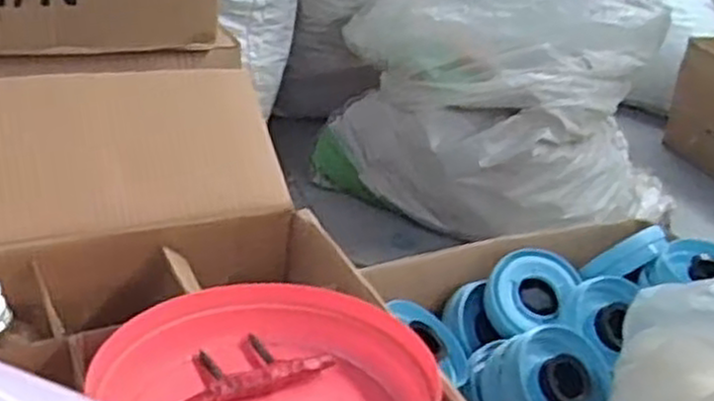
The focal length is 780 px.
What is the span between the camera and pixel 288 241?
2.658ft

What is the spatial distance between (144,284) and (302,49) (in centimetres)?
141.8

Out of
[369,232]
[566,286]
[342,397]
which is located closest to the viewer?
[342,397]

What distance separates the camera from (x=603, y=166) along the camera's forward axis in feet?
5.520

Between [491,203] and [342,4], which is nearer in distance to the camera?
[491,203]

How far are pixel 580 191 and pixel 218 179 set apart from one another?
3.357ft

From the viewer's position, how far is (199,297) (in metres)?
0.624

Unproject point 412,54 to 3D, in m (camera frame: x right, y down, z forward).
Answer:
(0.115, -0.300, 1.579)

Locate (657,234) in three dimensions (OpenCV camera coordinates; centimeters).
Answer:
(42.2, 4.7, 109.6)

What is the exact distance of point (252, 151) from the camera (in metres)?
0.823

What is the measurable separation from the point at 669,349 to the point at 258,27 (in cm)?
133.9

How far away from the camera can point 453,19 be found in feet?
5.169

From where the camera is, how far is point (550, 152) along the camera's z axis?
1464 mm

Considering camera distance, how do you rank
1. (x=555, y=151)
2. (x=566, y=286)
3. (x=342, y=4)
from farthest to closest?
(x=342, y=4) > (x=555, y=151) > (x=566, y=286)

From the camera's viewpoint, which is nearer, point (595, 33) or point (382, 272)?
point (382, 272)

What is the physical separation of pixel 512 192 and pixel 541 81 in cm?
25.1

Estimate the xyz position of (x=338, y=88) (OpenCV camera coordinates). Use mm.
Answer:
(-49, -305, 2089)

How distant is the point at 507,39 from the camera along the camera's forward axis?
5.051 feet

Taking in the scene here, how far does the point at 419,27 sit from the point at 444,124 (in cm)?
22.9

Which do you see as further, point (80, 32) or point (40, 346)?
point (80, 32)

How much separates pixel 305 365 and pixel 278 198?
250mm

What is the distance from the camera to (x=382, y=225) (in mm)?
1820

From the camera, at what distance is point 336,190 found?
1.946 m
